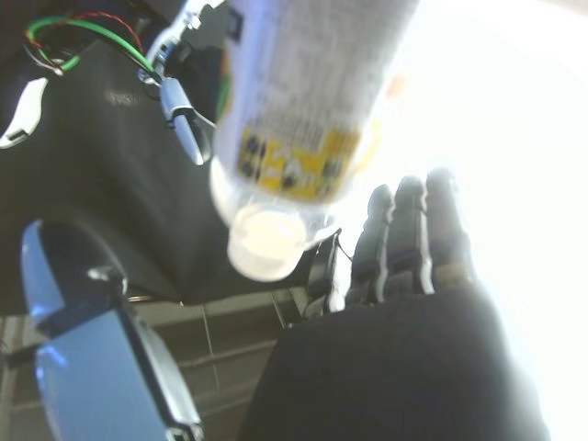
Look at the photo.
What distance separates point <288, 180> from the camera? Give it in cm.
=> 8.9 centimeters
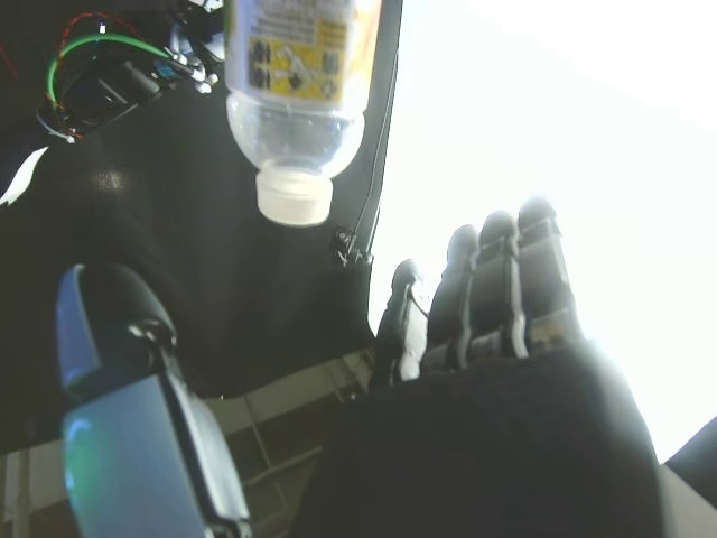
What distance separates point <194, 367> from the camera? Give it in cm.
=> 85.9 centimeters
